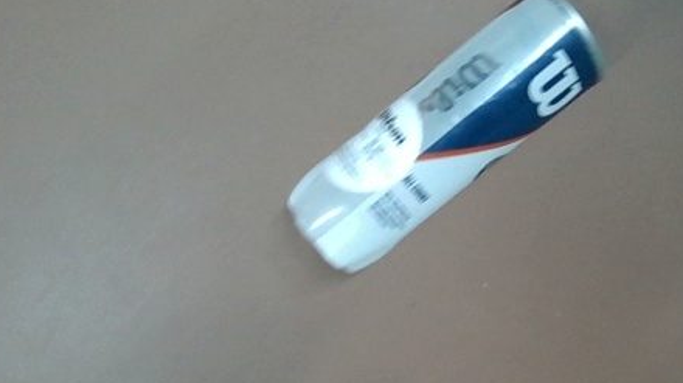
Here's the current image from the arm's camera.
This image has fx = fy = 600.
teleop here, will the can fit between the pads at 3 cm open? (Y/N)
N
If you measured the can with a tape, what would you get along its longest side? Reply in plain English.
It's about 21.2 cm long.
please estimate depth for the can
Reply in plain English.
That's 36.2 cm.
